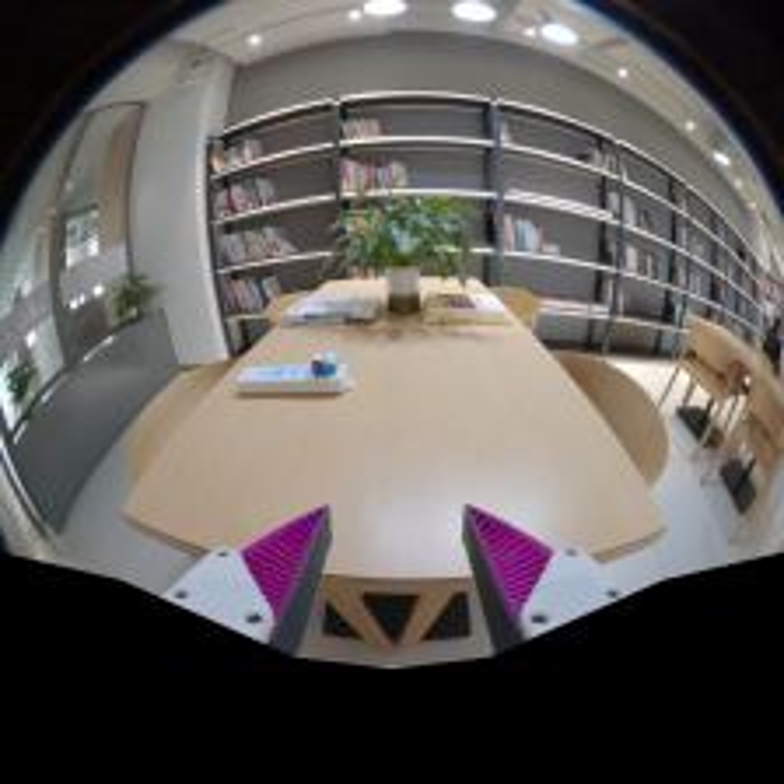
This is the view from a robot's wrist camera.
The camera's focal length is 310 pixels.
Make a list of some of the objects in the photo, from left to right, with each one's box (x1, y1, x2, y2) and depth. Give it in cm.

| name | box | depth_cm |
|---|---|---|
| wooden chair | [130, 360, 234, 483] | 51.7 |
| white power strip | [234, 364, 354, 396] | 48.1 |
| wooden chair | [262, 290, 312, 326] | 115.4 |
| book | [280, 294, 382, 326] | 81.5 |
| small blue cube | [312, 354, 340, 378] | 46.6 |
| green potted plant | [326, 189, 480, 315] | 61.8 |
| book | [424, 294, 514, 326] | 73.9 |
| wooden chair | [490, 287, 542, 332] | 107.3 |
| wooden chair | [553, 354, 668, 486] | 47.7 |

